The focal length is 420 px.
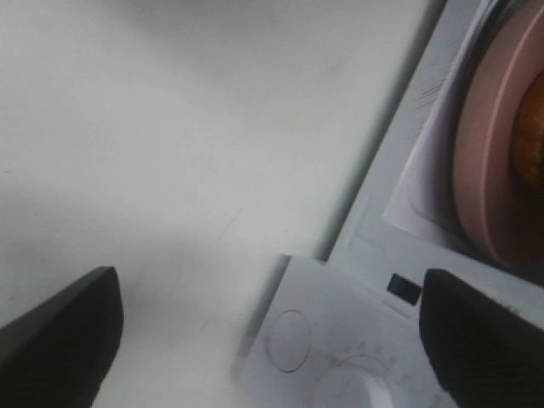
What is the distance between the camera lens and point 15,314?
20.7 centimetres

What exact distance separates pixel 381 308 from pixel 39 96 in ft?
0.657

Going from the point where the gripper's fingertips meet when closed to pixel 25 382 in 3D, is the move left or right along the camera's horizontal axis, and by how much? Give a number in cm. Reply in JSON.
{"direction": "left", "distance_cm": 4.3}

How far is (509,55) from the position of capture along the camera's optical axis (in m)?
0.248

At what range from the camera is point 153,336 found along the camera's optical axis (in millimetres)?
255

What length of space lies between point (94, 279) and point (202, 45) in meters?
0.157

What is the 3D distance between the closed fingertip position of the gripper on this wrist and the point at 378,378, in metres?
0.126

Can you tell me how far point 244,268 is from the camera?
284 millimetres

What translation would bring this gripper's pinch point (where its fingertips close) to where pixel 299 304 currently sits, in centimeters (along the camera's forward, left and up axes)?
(15.7, -1.8, -4.5)

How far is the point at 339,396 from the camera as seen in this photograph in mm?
216

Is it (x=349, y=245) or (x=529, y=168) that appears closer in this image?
(x=349, y=245)

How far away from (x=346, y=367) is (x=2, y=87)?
0.212 meters

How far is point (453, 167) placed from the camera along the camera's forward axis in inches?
11.22

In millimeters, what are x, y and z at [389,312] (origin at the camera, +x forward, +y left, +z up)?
(230, -63, -67)

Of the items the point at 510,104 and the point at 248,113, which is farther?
the point at 510,104

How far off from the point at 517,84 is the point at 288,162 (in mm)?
187

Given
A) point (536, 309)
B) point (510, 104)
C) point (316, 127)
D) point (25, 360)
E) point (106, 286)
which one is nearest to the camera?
point (25, 360)

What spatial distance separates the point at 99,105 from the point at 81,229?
0.206 feet

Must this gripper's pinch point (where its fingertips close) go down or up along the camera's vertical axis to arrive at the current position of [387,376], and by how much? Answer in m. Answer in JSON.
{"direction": "down", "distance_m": 0.065}

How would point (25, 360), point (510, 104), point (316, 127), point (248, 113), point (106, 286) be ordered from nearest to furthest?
1. point (25, 360)
2. point (106, 286)
3. point (248, 113)
4. point (316, 127)
5. point (510, 104)

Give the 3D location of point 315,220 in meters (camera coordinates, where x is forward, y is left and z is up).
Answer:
(0.309, -0.032, -0.024)

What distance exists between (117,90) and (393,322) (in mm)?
184

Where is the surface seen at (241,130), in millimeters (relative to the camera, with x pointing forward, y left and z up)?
(254, 18, 34)

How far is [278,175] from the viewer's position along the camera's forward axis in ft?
0.914

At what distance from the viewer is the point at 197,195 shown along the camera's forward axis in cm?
24.8

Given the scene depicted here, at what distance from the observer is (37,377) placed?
78mm
